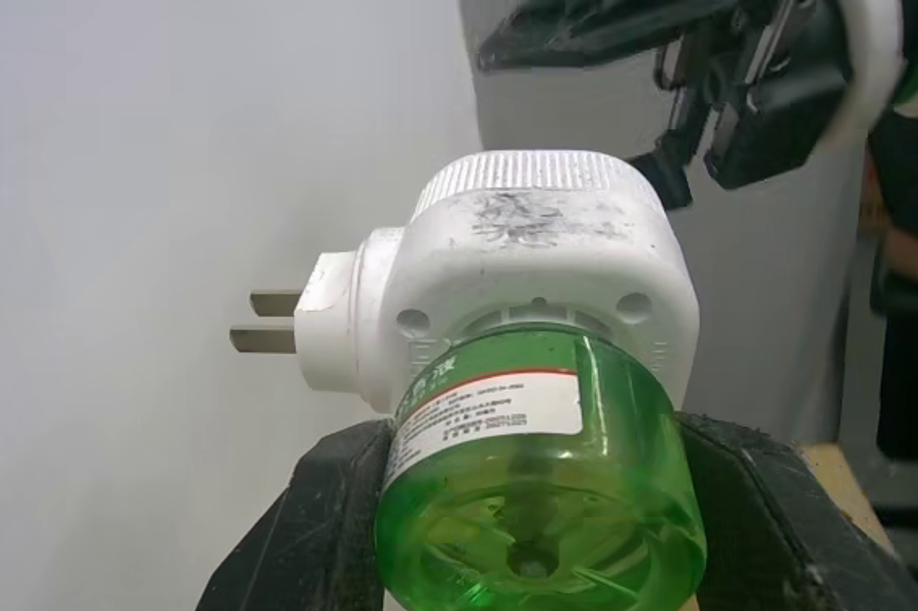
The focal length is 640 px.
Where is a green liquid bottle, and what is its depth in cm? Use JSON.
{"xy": [539, 526], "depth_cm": 7.5}
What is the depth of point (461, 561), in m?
0.080
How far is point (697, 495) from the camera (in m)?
0.084
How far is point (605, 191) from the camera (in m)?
0.099
